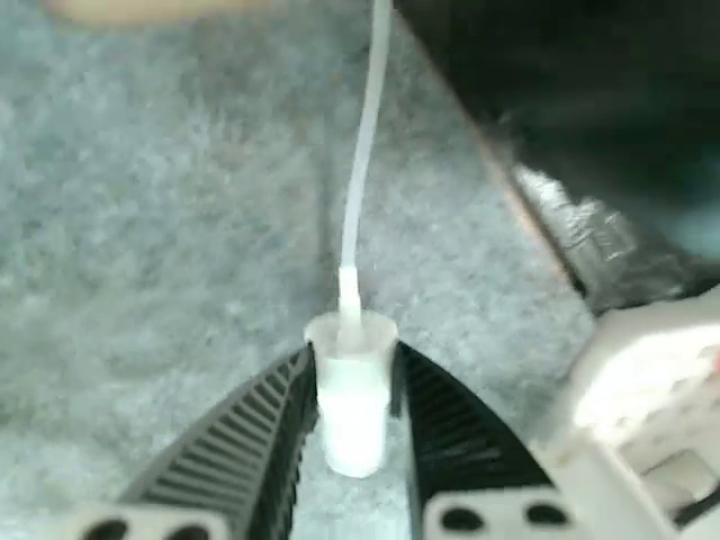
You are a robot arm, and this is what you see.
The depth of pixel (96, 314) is 12.8 centimetres.
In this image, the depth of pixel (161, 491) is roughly 8.0 centimetres.
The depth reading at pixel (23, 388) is 13.2 centimetres.
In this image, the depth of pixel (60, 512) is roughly 15.8 centimetres.
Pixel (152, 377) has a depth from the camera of 13.8 centimetres.
